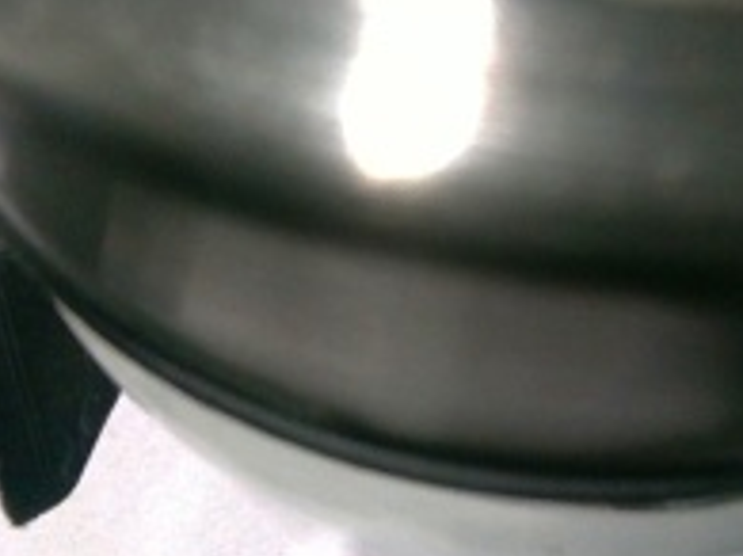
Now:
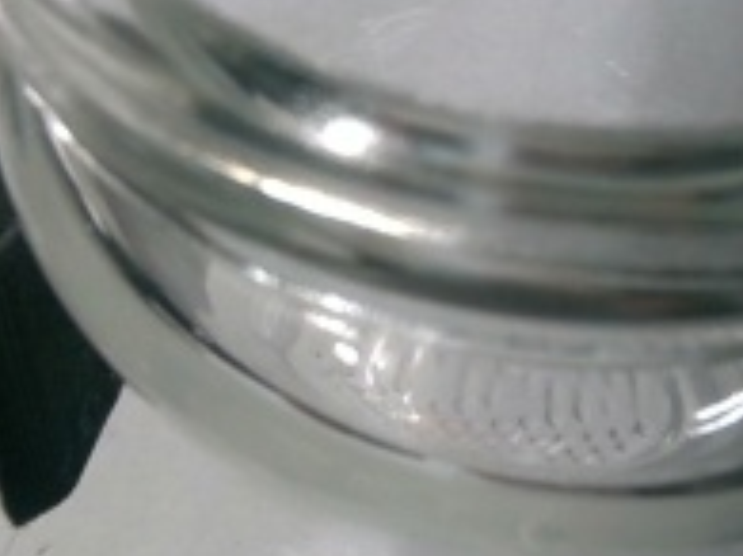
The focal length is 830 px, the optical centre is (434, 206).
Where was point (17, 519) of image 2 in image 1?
on the gripper
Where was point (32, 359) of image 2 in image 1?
on the gripper
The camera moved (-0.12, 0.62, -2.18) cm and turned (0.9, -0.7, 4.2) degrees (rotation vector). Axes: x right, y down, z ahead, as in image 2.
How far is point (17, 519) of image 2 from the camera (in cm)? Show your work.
In image 1: it moves with the camera, so can't triangulate
Estimated depth ≈ 8.2 cm
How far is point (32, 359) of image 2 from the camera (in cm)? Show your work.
In image 1: it moves with the camera, so can't triangulate
Estimated depth ≈ 7.9 cm
